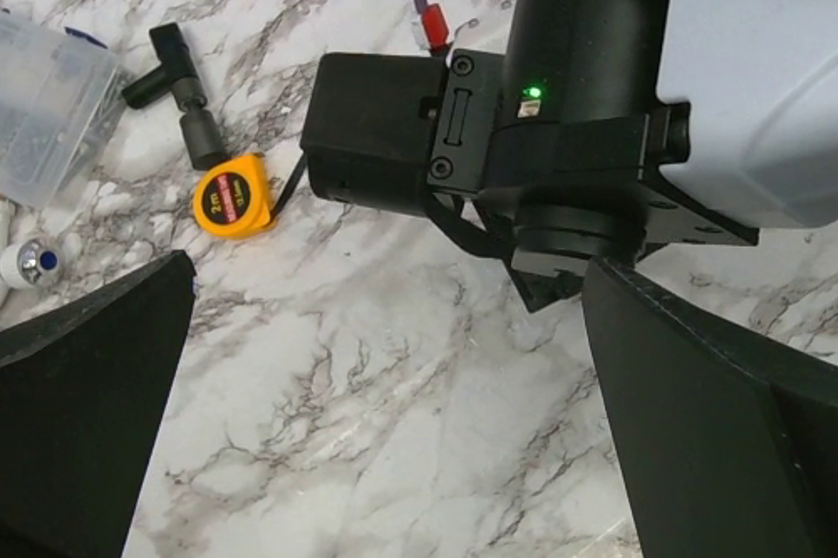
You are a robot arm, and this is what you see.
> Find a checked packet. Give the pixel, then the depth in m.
not visible
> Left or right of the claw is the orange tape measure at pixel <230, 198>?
left
